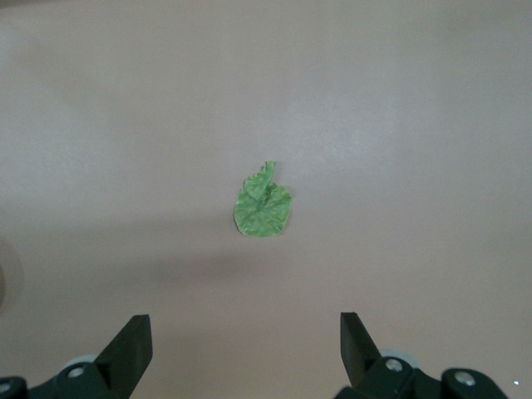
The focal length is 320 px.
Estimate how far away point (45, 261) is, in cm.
63.3
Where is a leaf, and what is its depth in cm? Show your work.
Location: (263, 205)
Edge pixels: (255, 236), (274, 162)
Size in the image = √((274 - 255)² + (236 - 162)²) = 76 px
Physical size ≈ 14.5 cm
Distance = focal length · physical size / size in the image = 320 · 14.5 / 76 = 61.1 cm
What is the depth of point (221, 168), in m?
0.608
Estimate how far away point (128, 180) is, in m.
0.614
